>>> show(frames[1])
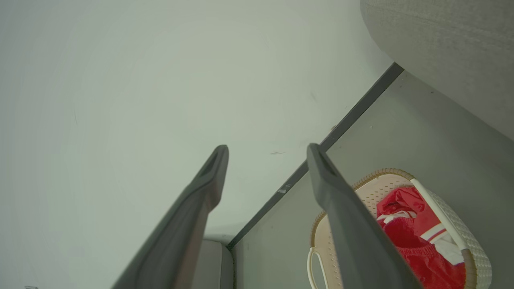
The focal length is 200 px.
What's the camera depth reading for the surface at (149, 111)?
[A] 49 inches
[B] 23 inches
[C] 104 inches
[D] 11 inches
[B]
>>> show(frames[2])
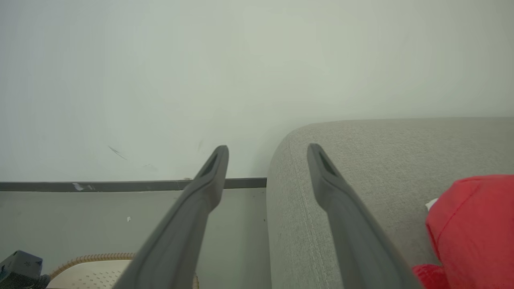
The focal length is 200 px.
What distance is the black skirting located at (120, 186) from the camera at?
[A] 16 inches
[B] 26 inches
[B]
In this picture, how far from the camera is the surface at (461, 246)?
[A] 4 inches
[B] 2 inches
[A]
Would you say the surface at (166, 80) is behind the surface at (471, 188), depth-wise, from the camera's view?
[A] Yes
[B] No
[A]
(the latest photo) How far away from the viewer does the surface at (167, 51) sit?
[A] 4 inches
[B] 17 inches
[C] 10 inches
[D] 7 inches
[B]
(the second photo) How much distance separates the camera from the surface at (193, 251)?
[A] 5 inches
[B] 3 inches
[B]
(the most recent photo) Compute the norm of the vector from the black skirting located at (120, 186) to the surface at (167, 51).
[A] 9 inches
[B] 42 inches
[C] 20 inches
[C]
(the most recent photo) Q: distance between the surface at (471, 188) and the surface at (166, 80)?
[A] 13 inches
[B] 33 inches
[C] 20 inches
[C]
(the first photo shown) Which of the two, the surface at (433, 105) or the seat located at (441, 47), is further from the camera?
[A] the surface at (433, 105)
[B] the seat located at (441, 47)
[A]
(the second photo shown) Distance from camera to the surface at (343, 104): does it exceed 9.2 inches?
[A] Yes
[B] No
[A]
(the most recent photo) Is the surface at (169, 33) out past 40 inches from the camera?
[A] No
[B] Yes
[A]
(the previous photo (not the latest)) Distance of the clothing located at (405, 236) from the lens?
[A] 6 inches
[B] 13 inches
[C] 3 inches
[B]
